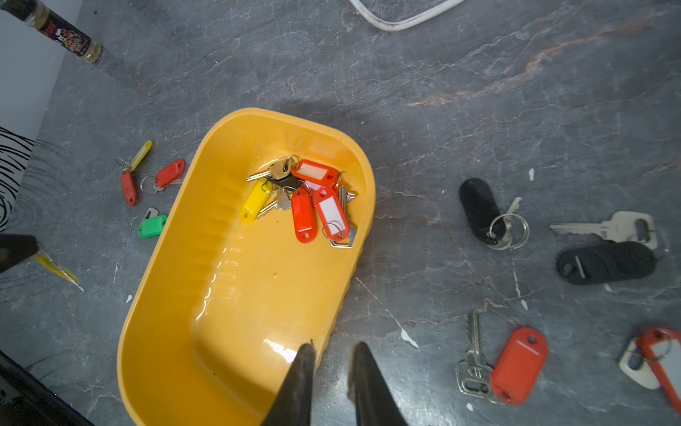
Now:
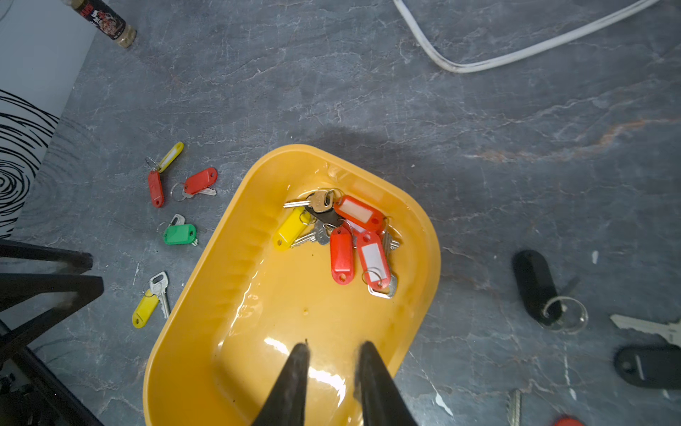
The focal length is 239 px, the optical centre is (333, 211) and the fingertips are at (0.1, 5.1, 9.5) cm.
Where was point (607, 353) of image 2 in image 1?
[550, 260]
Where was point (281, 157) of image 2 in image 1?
[233, 124]
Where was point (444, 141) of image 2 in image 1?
[389, 95]
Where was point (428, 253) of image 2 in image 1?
[369, 190]
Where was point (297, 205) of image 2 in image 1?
[259, 177]
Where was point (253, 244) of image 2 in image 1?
[219, 219]
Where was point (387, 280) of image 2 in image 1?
[346, 230]
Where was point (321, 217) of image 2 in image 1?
[282, 183]
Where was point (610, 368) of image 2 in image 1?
[555, 273]
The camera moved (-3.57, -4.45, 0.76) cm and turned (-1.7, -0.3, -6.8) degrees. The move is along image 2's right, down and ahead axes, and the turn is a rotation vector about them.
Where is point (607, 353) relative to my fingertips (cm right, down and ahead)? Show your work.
Same point in image 1: (550, 260)
Lens distortion: small, but non-square pixels can throw off triangulation
Estimated depth: about 16.2 cm
Right of the camera: about 18.7 cm
Down from the camera: about 9.0 cm
Offset = (right, down, depth) - fingertips = (18.7, 9.0, 16.2) - (0.1, 5.1, 9.5) = (18.6, 3.9, 6.7) cm
Would the fingertips close on that exact spot? no
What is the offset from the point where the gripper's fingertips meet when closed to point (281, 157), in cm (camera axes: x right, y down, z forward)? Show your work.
Same point in image 1: (233, 124)
Lens distortion: small
With the camera's turn undone = (233, 124) rotated by (1.7, 0.3, 6.8) degrees = (245, 105)
Disparity in y = 105 - 157 = -52 px
Pixels from centre = 105 - 211 = -106 px
Depth = (focal length * move down - pixels from centre * move ahead) / disparity = (239 * (-4.45) - (-106) * 0.76) / (-52) = (-1063.55 - (-80.56)) / (-52) = -982.99 / (-52) = 18.9 cm
Right of the camera: about -4.1 cm
Down from the camera: about -4.0 cm
Offset = (right, down, depth) - fingertips = (-4.1, -4.0, 18.9) - (0.1, 5.1, 9.5) = (-4.2, -9.1, 9.4) cm
Would the fingertips close on that exact spot? no
